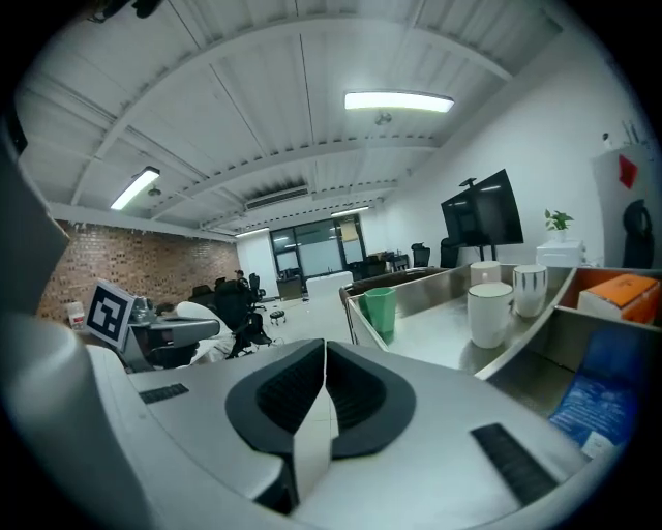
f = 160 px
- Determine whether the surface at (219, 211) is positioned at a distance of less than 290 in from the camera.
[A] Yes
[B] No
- [A]
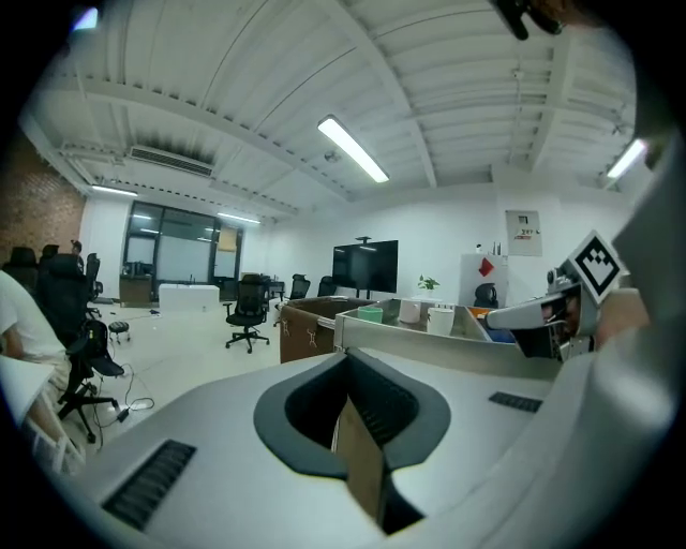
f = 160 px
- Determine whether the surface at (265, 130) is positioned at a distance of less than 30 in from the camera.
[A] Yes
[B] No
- [B]
